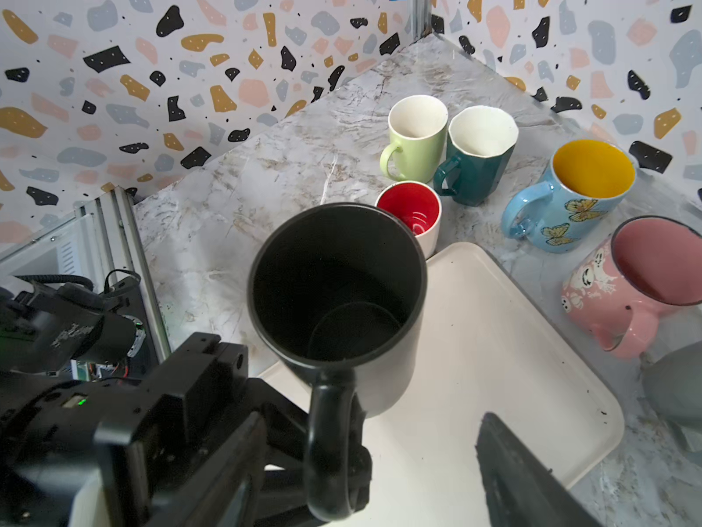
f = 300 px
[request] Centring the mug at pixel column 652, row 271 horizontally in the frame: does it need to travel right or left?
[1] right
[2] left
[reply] 2
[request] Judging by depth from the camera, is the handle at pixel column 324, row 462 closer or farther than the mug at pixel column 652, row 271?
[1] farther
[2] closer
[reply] 2
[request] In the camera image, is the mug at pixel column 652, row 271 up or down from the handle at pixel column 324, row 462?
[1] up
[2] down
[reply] 1
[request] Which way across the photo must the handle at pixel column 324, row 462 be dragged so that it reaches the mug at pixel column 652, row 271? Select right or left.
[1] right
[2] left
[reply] 1
